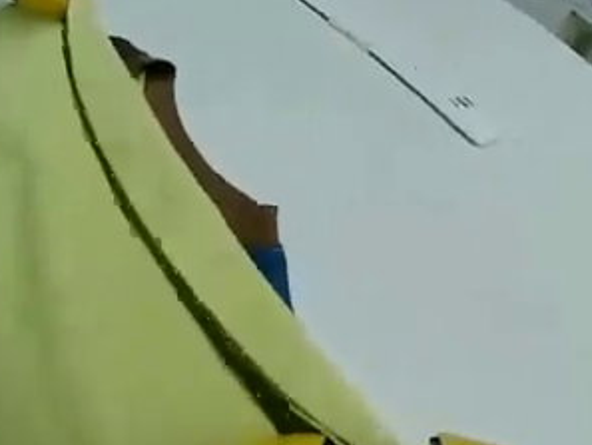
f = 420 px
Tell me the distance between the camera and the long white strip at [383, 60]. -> Approx. 30.4 cm.
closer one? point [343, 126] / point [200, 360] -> Point [200, 360].
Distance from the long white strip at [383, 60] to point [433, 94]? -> Approx. 4.9 cm.
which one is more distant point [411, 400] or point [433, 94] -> Point [433, 94].
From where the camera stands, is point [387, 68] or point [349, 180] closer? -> Point [349, 180].
